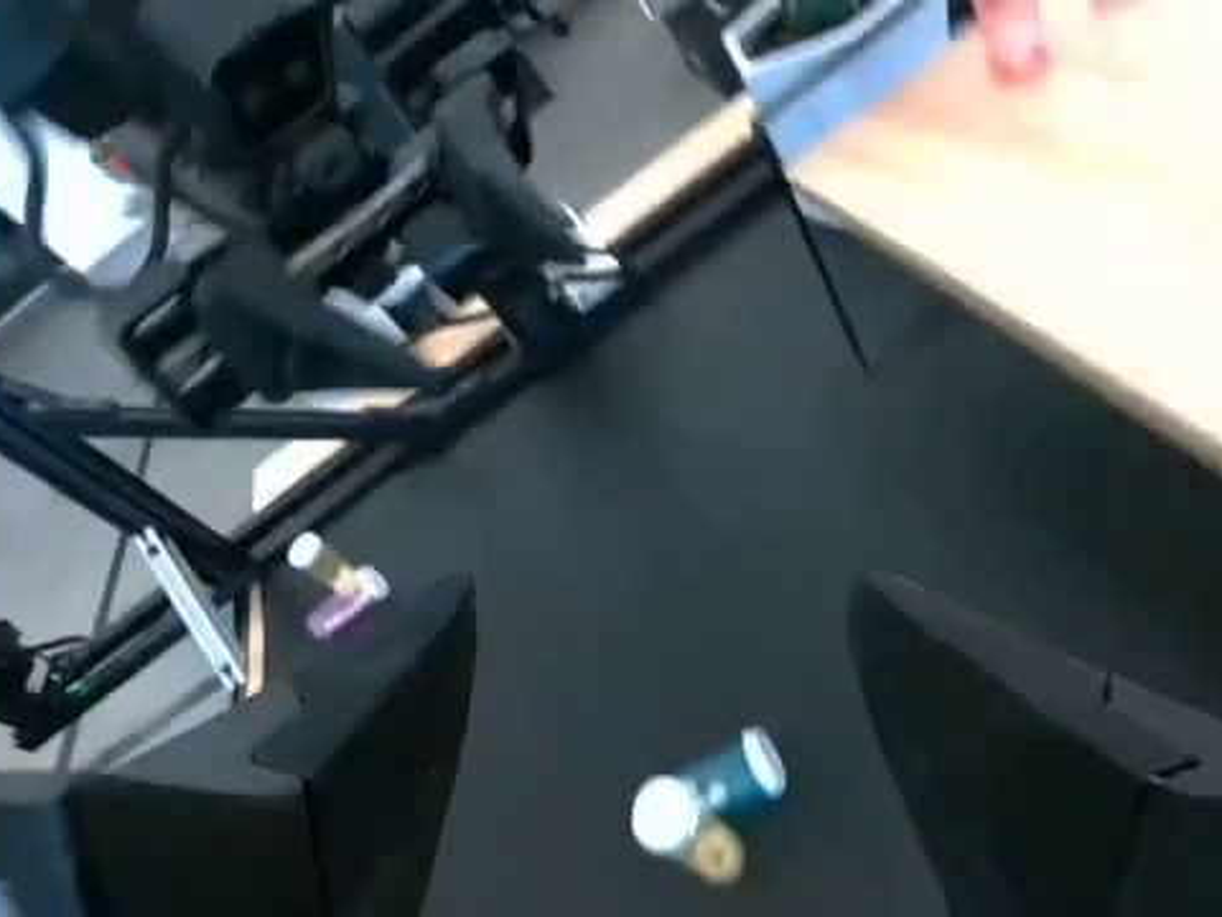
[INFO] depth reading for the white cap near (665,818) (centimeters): 33.6
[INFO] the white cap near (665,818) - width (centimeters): 2.9
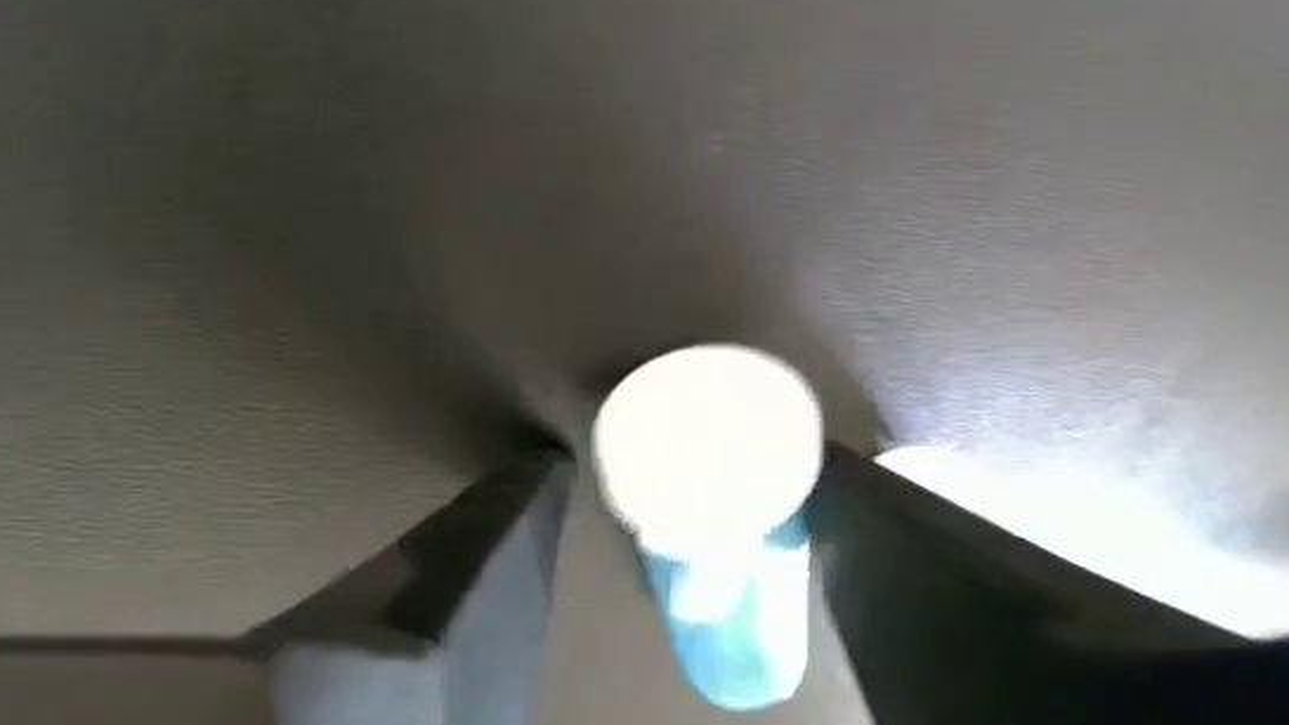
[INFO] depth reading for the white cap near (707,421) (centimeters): 8.8
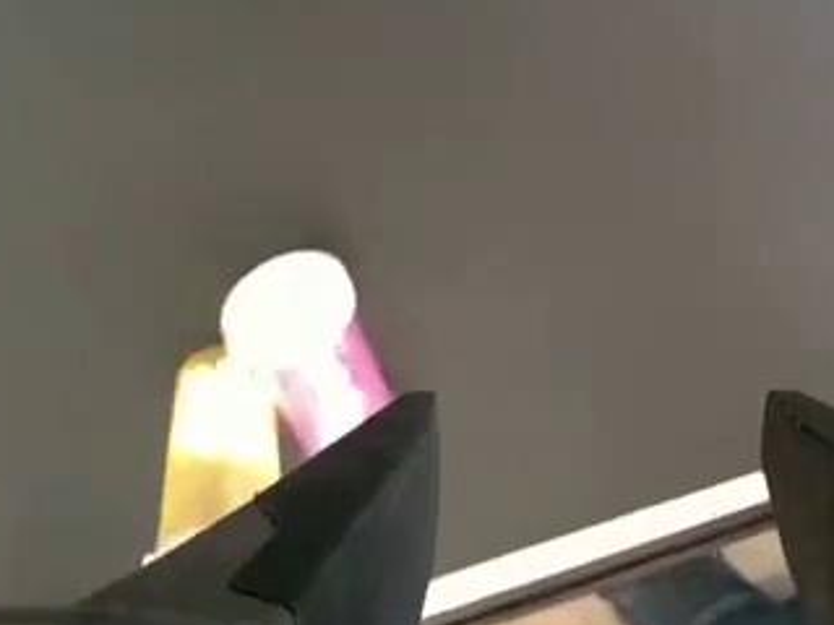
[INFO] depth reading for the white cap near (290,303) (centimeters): 17.6
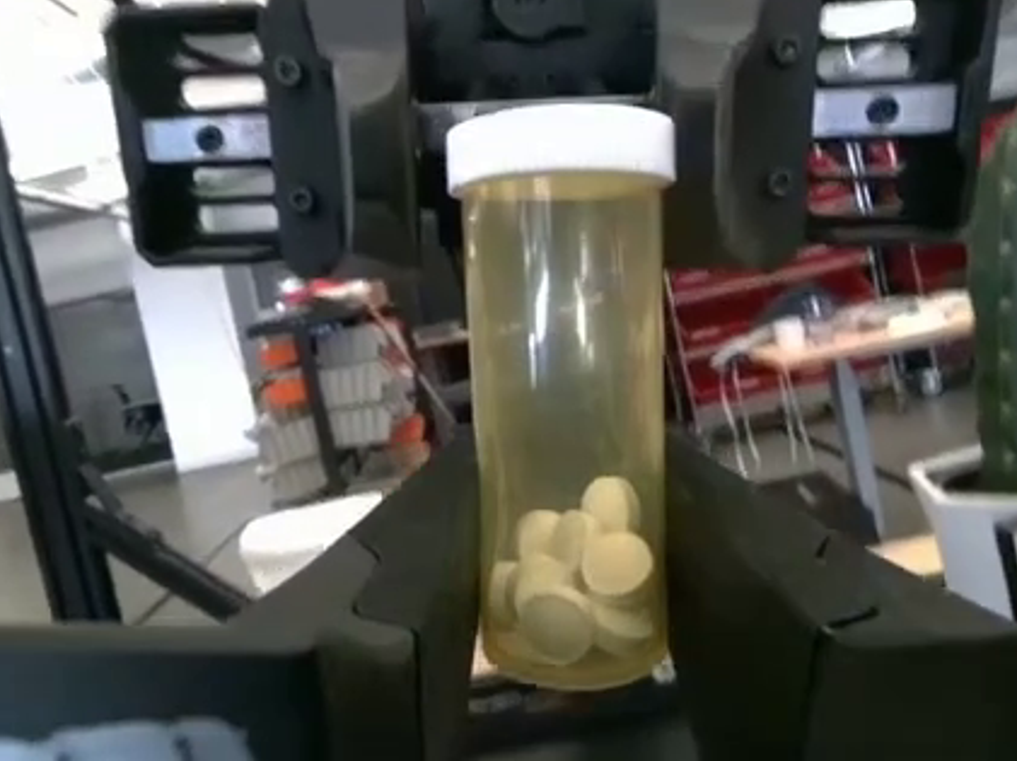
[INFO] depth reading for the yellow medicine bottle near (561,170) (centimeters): 8.8
